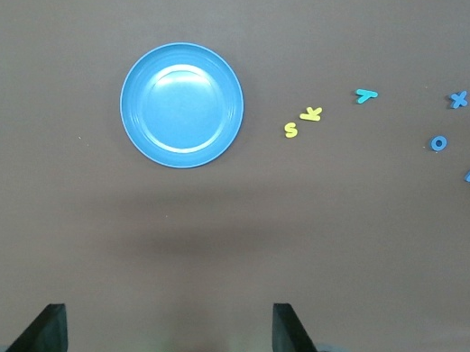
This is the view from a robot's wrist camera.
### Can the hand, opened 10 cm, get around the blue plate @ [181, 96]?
nope

